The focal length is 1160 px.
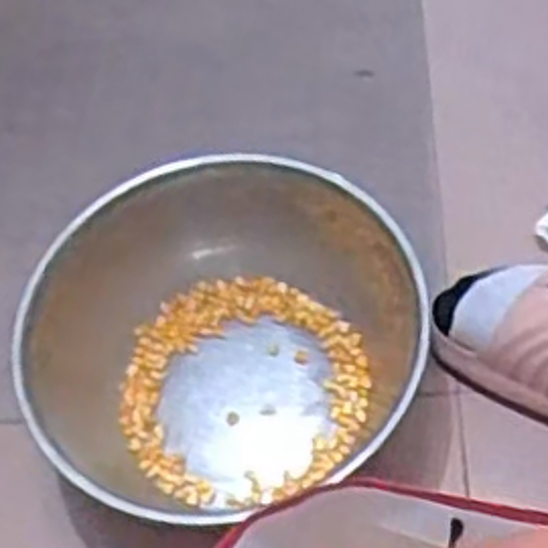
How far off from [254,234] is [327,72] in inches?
9.97

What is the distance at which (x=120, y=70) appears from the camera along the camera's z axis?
1085 mm

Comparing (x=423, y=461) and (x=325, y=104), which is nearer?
(x=423, y=461)

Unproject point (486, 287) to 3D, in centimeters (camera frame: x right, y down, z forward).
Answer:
(15.7, 1.0, 85.2)

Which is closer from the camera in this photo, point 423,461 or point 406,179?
point 423,461

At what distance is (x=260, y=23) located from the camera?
1.11m

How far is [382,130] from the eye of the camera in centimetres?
101.5

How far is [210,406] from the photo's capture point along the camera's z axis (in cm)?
87.8

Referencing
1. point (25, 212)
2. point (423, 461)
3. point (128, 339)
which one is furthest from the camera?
point (25, 212)

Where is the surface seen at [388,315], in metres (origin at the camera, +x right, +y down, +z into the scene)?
(0.088, 0.032, 0.888)

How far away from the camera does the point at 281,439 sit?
858 millimetres

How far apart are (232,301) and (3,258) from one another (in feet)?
0.71

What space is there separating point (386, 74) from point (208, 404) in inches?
14.47

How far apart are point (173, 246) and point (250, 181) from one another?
0.08 metres

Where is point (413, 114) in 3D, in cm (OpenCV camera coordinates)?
(12.4, -14.2, 102.7)

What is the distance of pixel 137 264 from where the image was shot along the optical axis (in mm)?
896

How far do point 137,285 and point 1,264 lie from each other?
156mm

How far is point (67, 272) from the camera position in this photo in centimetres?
88.5

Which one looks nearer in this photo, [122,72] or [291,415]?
[291,415]

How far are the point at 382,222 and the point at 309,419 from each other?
156 mm

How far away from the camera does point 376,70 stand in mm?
1064

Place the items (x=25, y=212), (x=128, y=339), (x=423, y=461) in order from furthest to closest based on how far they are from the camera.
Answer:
(x=25, y=212) → (x=128, y=339) → (x=423, y=461)

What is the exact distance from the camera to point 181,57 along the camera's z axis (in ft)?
3.58
